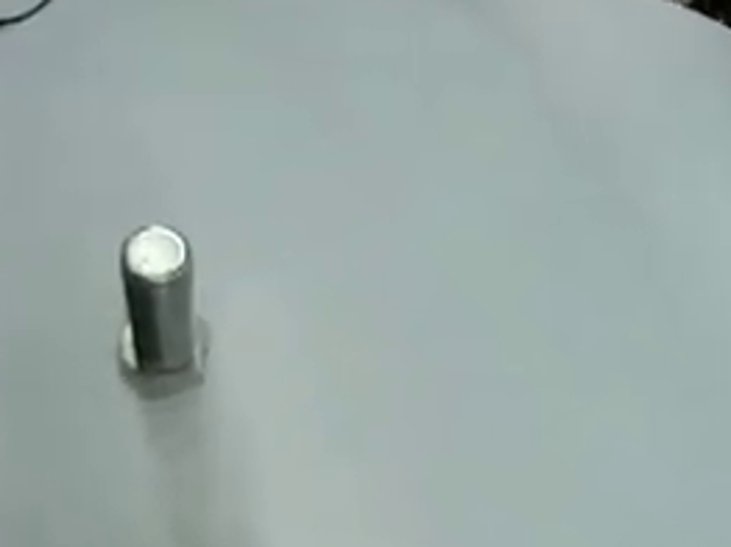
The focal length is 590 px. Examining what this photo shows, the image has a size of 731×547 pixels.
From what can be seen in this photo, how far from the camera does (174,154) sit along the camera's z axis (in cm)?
24.6

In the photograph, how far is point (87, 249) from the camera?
21.2cm

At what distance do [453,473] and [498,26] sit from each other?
12.01 inches

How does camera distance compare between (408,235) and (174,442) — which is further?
(408,235)

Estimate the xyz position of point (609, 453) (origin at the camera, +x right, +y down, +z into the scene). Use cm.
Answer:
(10.8, 6.8, 23.2)

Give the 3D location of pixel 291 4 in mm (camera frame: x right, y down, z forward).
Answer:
(-33, -164, 330)

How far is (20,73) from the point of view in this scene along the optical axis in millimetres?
255

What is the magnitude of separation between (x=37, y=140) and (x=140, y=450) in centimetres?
15.2

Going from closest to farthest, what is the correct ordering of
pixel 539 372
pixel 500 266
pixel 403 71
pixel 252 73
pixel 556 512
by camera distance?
pixel 556 512 → pixel 539 372 → pixel 500 266 → pixel 252 73 → pixel 403 71

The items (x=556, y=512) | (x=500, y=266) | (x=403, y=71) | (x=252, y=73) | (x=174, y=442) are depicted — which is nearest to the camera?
(x=174, y=442)

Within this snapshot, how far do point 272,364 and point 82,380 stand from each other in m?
0.07

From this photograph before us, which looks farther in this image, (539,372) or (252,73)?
(252,73)

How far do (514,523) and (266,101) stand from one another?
214mm

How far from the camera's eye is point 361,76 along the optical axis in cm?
30.6

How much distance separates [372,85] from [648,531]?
9.73 inches

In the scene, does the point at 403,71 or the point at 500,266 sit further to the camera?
the point at 403,71

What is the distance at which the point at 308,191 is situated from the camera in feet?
0.83

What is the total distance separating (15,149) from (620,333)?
11.35 inches

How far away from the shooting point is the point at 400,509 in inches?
7.62

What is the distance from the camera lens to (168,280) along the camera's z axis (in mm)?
143

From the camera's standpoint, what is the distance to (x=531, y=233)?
11.03 inches

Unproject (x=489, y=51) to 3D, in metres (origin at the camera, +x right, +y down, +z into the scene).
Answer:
(0.085, -0.144, 0.357)

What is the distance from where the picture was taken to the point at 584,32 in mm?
422
